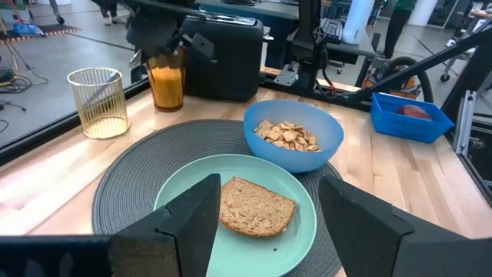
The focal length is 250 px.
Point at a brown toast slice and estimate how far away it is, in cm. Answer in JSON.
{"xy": [257, 211], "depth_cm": 31.7}
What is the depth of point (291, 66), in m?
0.81
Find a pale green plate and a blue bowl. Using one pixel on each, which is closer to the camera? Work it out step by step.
Pale green plate: pixel (247, 257), depth ≈ 27.9 cm
Blue bowl: pixel (279, 111), depth ≈ 51.3 cm
Depths: 27.9 < 51.3
Answer: pale green plate
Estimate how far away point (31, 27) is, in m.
3.57
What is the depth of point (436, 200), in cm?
40.5
